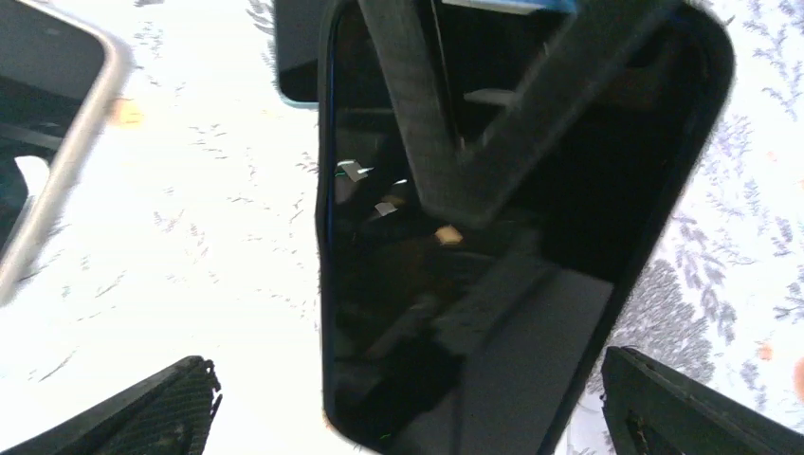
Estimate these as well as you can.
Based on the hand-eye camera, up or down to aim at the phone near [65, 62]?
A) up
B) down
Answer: A)
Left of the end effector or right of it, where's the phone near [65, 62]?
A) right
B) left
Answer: B)
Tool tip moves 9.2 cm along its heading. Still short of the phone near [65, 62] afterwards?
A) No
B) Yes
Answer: B)
